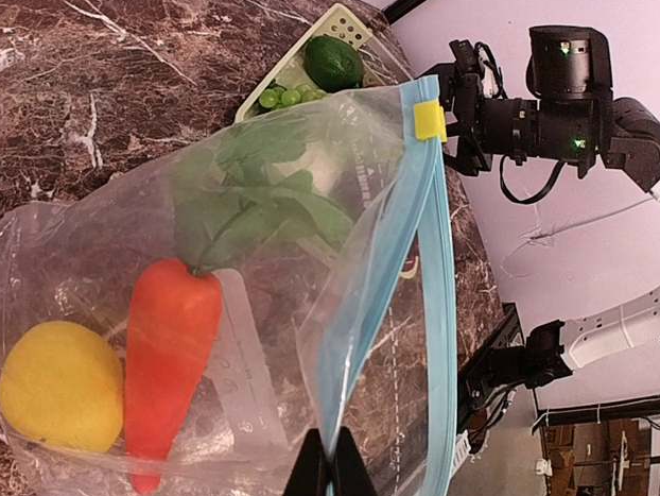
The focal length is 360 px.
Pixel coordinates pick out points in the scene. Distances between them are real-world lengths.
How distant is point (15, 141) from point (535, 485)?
105.6cm

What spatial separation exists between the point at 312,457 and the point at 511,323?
0.720 metres

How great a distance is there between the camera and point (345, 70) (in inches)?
15.95

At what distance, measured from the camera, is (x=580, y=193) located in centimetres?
58.7

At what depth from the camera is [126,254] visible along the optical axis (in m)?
0.247

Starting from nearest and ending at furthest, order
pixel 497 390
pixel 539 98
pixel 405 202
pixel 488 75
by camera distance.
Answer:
pixel 405 202
pixel 539 98
pixel 488 75
pixel 497 390

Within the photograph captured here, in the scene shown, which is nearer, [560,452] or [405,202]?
[405,202]

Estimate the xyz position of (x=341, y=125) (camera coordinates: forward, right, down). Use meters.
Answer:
(0.143, 0.005, -0.050)

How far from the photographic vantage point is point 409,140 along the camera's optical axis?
0.126 meters

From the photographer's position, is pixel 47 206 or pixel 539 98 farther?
pixel 539 98

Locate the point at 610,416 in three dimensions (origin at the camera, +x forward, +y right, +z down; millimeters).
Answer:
(567, 612, 364)

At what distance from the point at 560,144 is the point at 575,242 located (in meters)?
0.443

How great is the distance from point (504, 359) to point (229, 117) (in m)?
0.521

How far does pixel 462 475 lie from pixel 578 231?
49.4 cm

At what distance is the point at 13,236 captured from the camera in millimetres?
182

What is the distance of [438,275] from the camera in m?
0.132

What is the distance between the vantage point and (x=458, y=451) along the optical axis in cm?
44.8

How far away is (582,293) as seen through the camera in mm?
610

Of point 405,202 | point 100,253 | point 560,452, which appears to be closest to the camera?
point 405,202

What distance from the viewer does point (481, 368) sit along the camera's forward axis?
525 mm

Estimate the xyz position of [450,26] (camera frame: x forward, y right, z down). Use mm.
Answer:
(679, 271, -493)

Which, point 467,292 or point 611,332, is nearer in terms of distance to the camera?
point 611,332

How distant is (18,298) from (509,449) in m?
0.765
